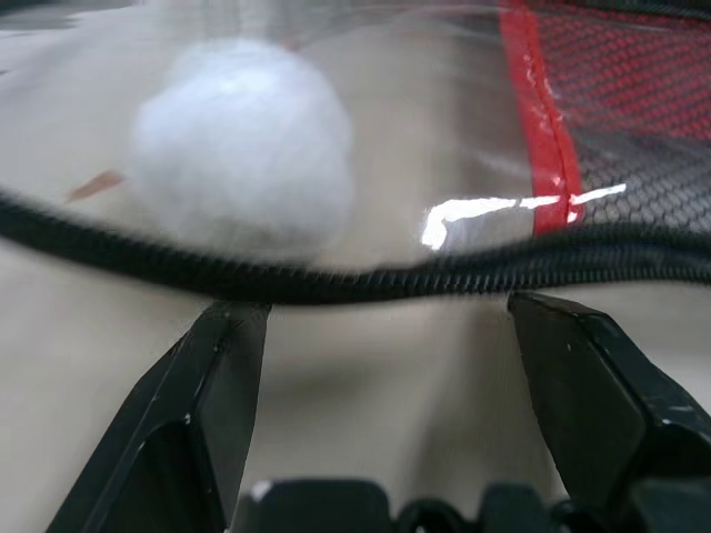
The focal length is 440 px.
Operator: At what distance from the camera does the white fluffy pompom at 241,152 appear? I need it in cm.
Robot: 8.4 cm
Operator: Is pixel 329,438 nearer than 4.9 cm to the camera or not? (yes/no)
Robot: no
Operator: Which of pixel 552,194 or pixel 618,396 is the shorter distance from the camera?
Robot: pixel 618,396
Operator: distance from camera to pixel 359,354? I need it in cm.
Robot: 9.8 cm
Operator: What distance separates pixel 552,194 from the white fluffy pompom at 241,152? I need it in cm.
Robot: 6.5 cm
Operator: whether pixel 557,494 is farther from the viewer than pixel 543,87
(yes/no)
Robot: no
